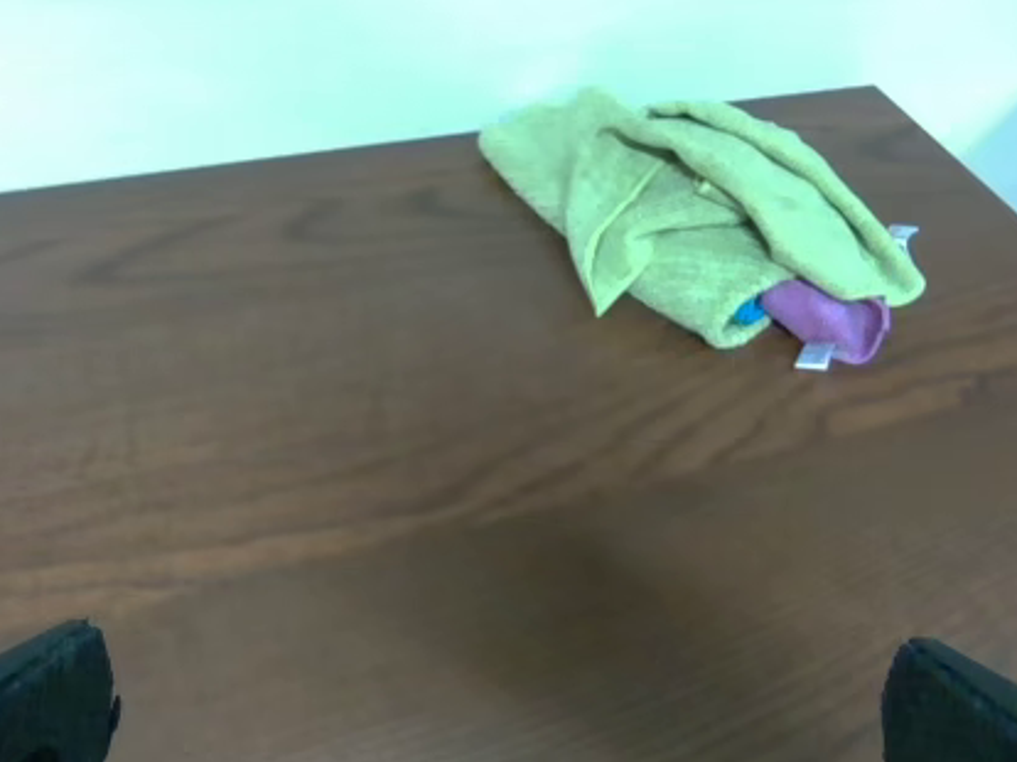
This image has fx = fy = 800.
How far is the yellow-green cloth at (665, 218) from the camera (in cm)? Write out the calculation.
Actual size ≈ 24.7 cm
Opposite edges: (529, 203), (898, 244)
Apparent size = √((898 − 529)² + (244 − 203)²) = 371 px
Depth = focal length × actual size / apparent size = 800 × 24.7 / 371 = 53.3 cm
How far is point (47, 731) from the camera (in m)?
0.083
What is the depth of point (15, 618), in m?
0.375
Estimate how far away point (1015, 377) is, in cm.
51.1
